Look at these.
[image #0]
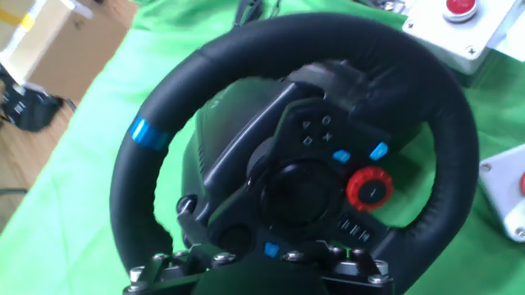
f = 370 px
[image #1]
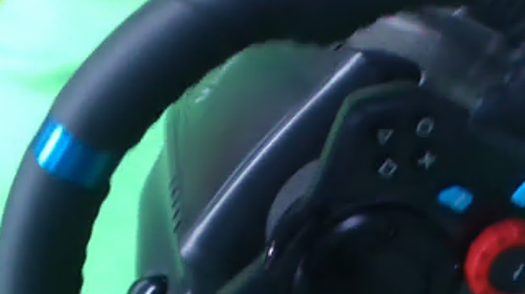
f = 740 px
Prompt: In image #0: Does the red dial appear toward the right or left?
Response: Right

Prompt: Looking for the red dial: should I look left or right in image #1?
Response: Right

